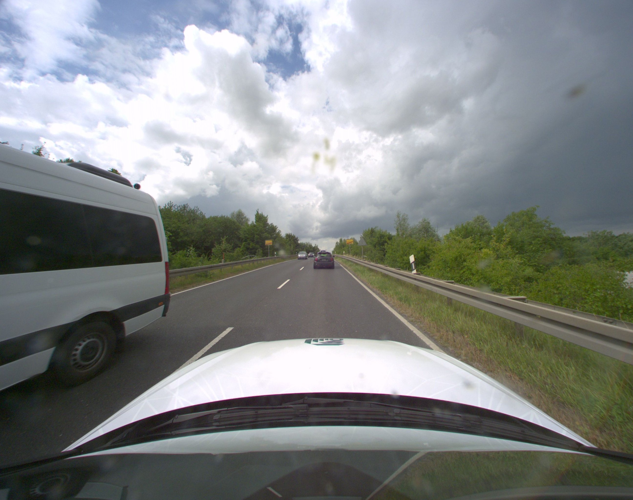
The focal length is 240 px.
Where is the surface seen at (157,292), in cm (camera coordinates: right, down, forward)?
(-274, 72, 398)

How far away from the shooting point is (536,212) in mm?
28737

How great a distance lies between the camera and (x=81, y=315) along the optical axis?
109 inches

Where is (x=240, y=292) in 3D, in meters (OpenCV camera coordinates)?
(-3.00, 1.62, 8.85)

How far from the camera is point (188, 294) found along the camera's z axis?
486 centimetres

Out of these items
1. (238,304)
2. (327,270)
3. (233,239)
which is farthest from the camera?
(233,239)

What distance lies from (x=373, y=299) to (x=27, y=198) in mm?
6978

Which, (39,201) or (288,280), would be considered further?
(288,280)

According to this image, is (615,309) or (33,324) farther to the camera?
(615,309)

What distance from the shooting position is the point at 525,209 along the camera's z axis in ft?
98.1

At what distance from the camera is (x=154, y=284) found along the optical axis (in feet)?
12.8

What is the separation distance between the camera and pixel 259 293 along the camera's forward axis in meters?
8.50

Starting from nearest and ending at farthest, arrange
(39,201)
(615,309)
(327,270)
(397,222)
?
(39,201) → (615,309) → (327,270) → (397,222)

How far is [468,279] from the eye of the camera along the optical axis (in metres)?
7.93

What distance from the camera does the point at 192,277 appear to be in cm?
508

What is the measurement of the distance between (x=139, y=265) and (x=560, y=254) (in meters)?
32.4

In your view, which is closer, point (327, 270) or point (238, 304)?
point (238, 304)

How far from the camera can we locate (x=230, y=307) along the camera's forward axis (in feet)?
21.4

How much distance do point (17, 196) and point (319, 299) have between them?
6.17 meters

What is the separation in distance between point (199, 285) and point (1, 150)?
3.63 m

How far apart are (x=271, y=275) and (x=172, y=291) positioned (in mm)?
10655

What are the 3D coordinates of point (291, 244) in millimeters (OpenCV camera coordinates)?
(-9650, -1151, 77741)

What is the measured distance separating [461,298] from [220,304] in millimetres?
6112
